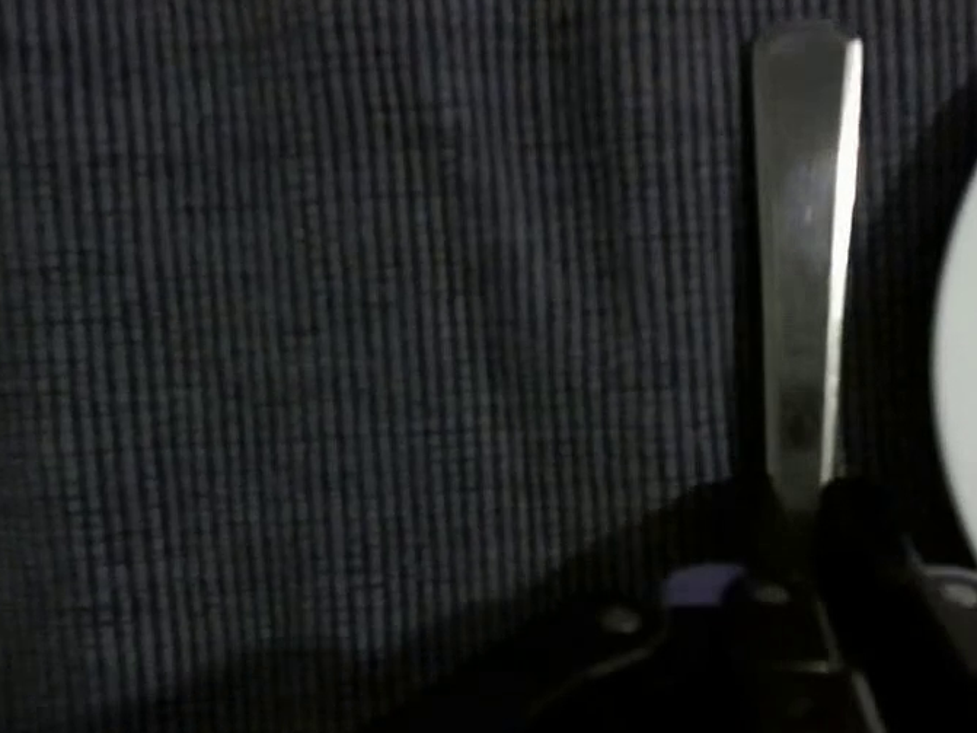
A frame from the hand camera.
the fork, width
(Unit: mm) Answer: 14 mm
The fork — how long is it, in mm? Answer: 76 mm
